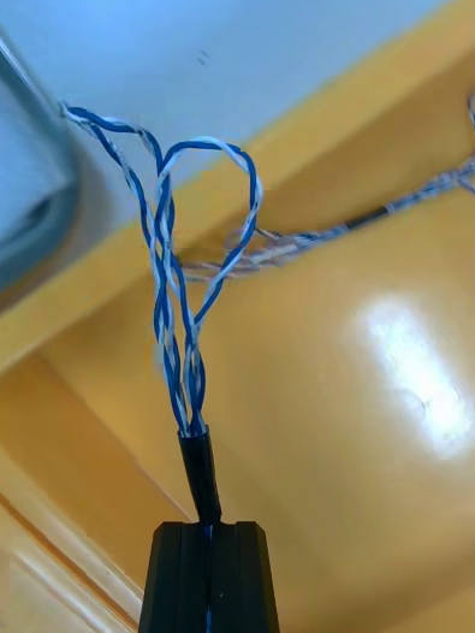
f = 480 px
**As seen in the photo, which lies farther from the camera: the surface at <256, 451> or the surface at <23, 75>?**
The surface at <256, 451>.

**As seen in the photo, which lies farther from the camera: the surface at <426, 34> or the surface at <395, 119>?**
The surface at <395, 119>.

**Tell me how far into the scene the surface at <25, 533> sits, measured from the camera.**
7.7 inches.

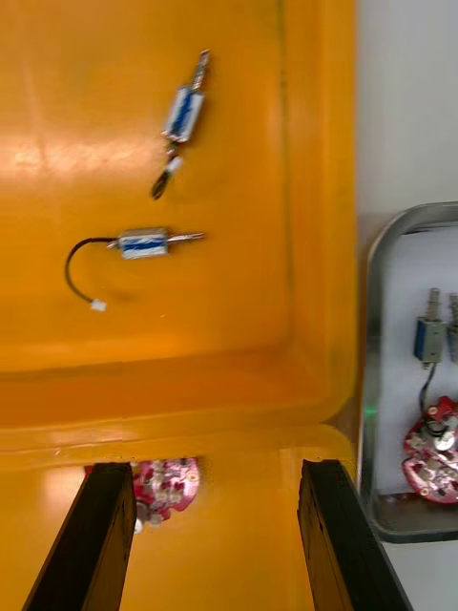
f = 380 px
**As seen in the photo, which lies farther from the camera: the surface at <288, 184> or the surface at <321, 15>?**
The surface at <288, 184>.

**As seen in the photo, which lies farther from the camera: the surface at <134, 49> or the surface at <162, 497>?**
The surface at <162, 497>.

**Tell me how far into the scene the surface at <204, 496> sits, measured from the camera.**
12.0 inches.

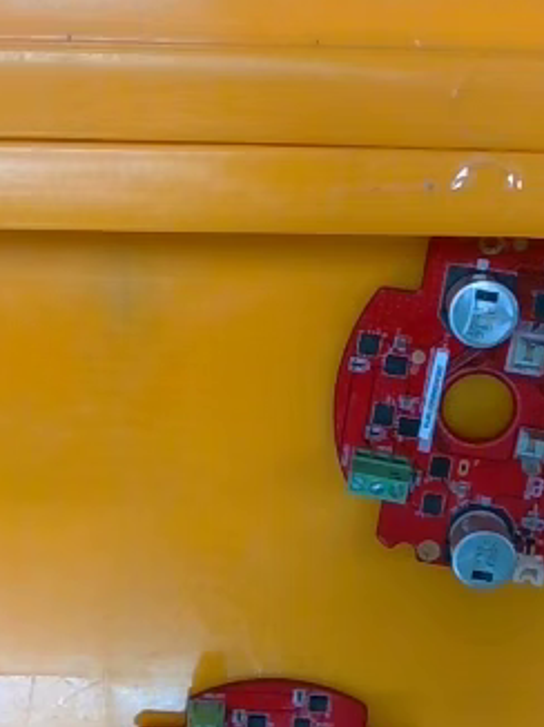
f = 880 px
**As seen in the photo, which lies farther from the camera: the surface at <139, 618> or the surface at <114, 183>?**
The surface at <139, 618>.

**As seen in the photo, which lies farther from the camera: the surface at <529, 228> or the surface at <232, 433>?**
The surface at <232, 433>.

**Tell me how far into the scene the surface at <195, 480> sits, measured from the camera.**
9.5 inches.

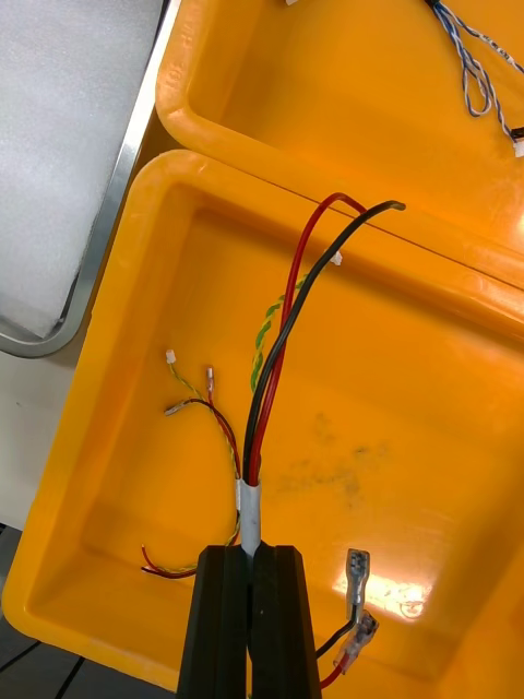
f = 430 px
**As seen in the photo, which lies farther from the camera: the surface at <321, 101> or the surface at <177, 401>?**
The surface at <177, 401>.

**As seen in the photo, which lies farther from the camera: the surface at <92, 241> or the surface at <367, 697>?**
The surface at <367, 697>.

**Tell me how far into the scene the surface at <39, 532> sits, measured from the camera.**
10.0 inches.

